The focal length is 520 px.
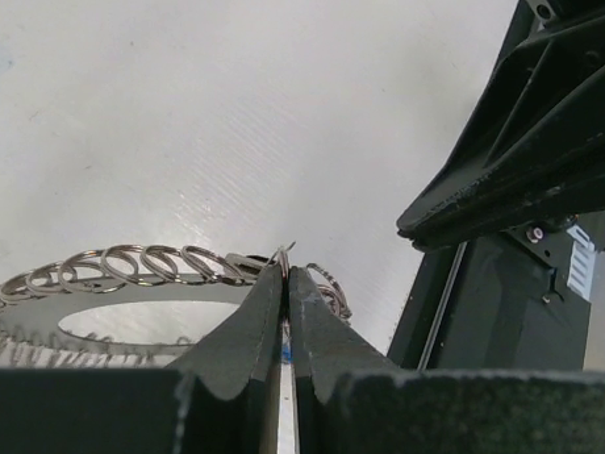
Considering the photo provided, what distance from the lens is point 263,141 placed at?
0.36 metres

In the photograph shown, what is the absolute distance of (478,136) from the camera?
0.19m

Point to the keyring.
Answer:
(91,290)

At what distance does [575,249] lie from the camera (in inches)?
18.80

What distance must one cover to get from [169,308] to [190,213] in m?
0.06

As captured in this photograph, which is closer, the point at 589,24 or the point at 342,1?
the point at 589,24

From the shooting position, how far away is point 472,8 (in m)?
0.54

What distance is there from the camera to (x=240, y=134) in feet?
1.16

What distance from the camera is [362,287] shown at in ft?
1.17

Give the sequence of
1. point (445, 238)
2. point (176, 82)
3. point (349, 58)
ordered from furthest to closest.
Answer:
point (349, 58)
point (176, 82)
point (445, 238)

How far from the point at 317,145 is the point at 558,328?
24.9cm

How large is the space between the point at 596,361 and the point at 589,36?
360mm

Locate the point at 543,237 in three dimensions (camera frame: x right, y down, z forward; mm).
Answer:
(210, 9, 453)

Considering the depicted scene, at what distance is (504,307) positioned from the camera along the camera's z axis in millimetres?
409

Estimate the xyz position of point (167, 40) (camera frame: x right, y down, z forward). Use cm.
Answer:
(-9.4, -13.0, 35.5)

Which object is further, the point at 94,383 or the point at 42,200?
the point at 42,200

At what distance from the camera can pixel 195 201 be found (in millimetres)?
323
